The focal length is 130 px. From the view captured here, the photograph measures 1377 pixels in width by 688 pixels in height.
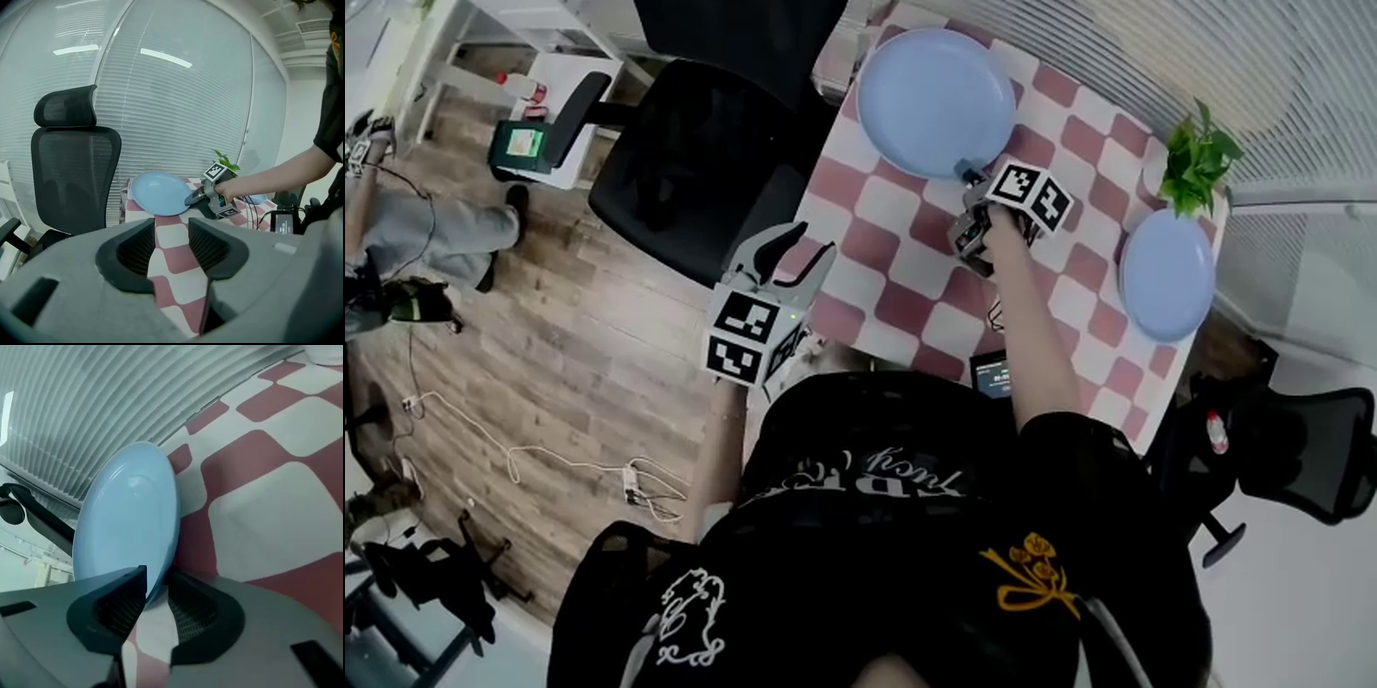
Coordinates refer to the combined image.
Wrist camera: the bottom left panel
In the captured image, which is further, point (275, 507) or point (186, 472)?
point (186, 472)

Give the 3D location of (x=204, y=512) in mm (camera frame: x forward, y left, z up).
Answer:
(126, -33, 4)

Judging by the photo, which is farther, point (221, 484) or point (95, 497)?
point (95, 497)

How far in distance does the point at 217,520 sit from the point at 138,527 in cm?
9.4

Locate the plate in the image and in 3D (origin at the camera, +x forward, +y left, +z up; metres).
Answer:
(130, 518), at (0.169, 0.055, -0.004)

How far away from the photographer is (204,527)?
0.390 ft

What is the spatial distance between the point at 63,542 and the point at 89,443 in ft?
0.92

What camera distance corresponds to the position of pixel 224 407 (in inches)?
6.72

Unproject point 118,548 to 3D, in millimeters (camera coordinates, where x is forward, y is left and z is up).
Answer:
(173, 74, -46)

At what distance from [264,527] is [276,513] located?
0.01m

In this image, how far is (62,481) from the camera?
1.194ft

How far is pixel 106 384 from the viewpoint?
167 mm

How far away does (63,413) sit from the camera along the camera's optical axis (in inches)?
7.49

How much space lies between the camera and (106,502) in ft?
0.67

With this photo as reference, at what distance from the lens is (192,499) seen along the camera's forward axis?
0.469 ft

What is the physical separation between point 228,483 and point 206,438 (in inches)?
3.87

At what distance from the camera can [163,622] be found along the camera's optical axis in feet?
0.33

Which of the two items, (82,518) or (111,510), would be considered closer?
(111,510)
